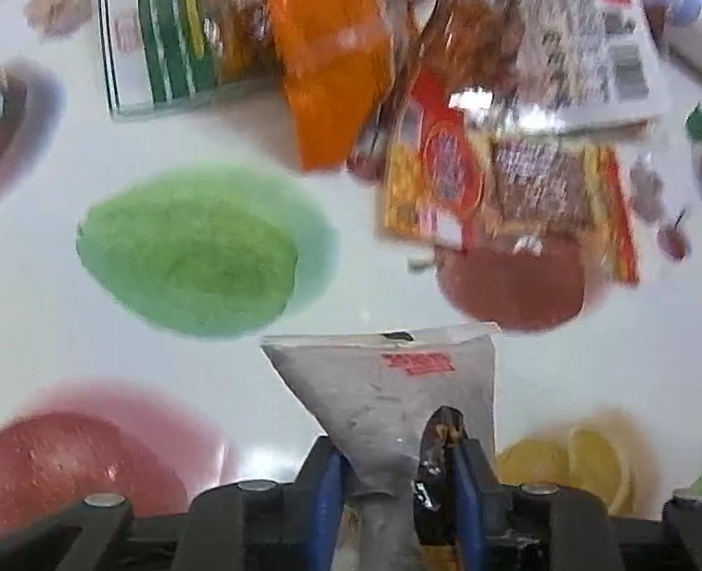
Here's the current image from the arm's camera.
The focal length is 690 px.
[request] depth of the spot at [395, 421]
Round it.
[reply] 0.15 m
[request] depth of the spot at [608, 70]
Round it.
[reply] 0.37 m
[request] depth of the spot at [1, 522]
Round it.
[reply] 0.21 m
